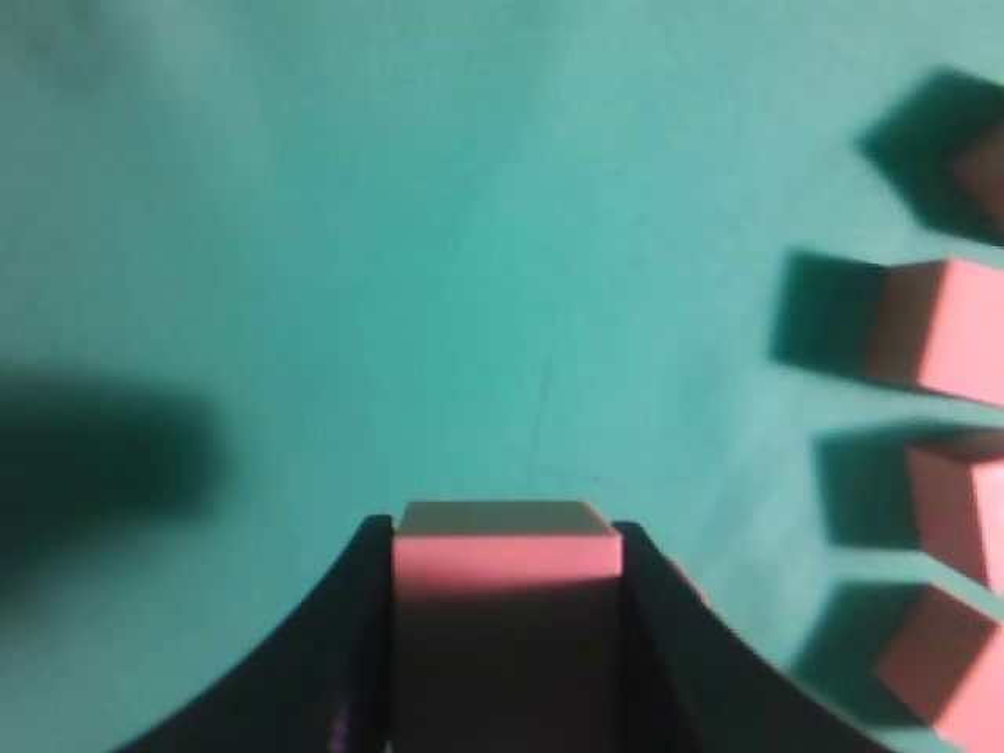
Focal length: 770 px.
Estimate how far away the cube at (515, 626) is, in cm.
10.4
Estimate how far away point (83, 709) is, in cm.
19.9
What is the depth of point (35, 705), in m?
0.201
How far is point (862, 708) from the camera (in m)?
0.072
